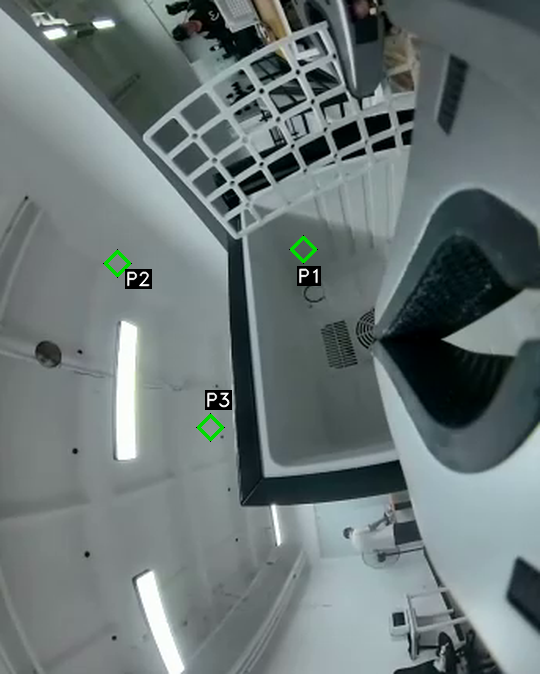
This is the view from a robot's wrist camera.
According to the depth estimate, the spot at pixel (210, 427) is 3.96 m from the camera.
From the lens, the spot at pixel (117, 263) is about 2.76 m away.
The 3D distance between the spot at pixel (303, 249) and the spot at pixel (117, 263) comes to 3.25 m.
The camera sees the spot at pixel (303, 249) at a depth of 0.43 m.
